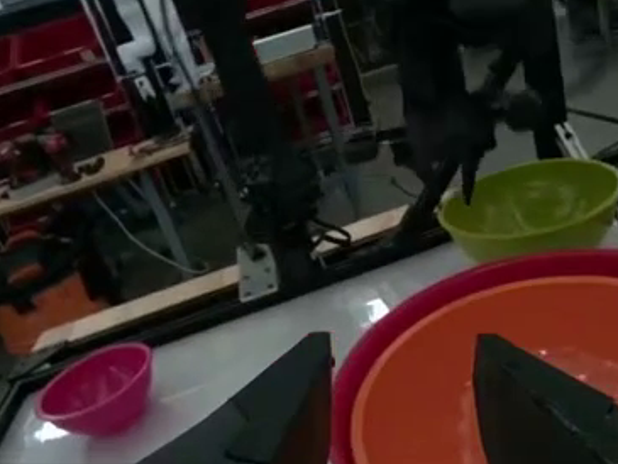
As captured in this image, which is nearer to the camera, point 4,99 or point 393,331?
point 393,331

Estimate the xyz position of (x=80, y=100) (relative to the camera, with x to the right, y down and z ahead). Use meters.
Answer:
(-1.438, -0.828, 3.692)

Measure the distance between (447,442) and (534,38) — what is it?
522mm

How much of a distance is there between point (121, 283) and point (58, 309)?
53.8cm

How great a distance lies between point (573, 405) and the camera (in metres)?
0.069

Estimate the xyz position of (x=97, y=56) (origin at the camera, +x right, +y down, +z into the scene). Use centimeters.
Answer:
(-129.0, -107.4, 358.3)

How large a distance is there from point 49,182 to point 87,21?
1.408 m

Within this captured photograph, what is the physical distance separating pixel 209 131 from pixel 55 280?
0.927 m

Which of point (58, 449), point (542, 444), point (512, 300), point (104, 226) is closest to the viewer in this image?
point (542, 444)

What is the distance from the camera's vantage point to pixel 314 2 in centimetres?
377.4

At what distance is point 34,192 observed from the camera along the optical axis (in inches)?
103.56

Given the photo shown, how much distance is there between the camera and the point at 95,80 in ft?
11.962

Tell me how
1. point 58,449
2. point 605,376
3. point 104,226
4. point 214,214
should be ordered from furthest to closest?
point 214,214 > point 104,226 > point 58,449 > point 605,376

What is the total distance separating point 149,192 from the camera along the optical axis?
272.5cm

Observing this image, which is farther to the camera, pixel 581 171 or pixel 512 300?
pixel 581 171

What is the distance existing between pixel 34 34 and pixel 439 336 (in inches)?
154.21

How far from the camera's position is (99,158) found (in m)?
2.895

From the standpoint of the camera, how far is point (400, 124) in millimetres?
498

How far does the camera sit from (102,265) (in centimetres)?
270.7

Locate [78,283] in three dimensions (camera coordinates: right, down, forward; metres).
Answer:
(-1.027, 0.237, 2.569)

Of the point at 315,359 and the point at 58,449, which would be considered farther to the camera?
the point at 58,449

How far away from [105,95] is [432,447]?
3738 mm

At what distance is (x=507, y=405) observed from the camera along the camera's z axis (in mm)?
85
